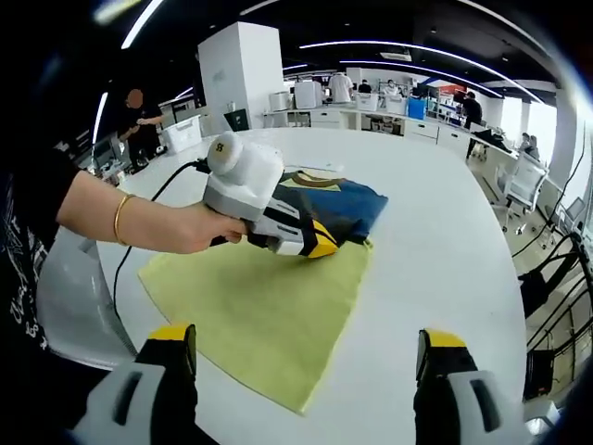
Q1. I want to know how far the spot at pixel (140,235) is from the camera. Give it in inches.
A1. Close to 5.6 inches.

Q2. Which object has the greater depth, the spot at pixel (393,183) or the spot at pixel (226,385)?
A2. The spot at pixel (393,183) is more distant.

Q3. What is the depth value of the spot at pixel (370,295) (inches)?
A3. 8.7 inches from the camera.

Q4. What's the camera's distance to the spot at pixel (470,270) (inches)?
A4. It's roughly 8.6 inches from the lens.

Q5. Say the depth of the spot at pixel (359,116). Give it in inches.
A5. Somewhere near 99.5 inches.

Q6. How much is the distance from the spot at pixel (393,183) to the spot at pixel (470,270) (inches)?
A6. Looks like 11.1 inches.

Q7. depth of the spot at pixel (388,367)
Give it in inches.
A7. Roughly 6.0 inches from the viewpoint.

